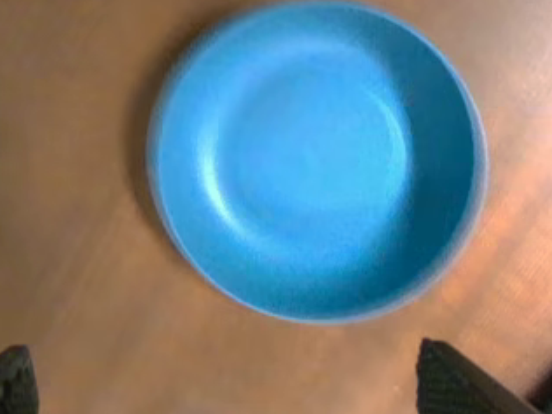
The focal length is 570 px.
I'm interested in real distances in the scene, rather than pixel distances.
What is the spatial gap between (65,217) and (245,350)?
0.576ft

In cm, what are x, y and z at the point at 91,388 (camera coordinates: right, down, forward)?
(-15.6, 15.3, 47.4)

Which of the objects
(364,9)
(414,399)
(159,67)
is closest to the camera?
(364,9)

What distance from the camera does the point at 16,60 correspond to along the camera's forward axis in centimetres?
41.3

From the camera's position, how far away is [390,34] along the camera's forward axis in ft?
1.16

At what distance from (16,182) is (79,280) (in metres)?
0.09

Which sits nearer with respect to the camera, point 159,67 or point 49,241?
point 159,67

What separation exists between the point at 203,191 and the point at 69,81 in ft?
0.44

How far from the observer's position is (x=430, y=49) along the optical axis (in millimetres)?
352

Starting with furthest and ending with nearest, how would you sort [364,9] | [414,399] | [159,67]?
[414,399] → [159,67] → [364,9]

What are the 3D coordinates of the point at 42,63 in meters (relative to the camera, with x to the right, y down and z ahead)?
(-0.178, -0.109, 0.411)

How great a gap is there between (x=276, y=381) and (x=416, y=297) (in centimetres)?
12.5

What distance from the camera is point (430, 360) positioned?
93 mm

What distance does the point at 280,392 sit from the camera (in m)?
0.45

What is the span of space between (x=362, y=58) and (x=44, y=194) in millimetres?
264

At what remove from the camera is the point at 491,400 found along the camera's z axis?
77 mm

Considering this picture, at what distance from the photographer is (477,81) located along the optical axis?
1.235 ft

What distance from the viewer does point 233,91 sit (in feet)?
1.27

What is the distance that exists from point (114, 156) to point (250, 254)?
5.02 inches

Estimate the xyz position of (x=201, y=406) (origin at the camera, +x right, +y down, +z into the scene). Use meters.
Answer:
(-0.061, 0.160, 0.463)

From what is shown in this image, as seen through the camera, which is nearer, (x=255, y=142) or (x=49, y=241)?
(x=255, y=142)

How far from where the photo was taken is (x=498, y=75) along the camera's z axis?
374 mm

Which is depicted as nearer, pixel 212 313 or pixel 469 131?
pixel 469 131
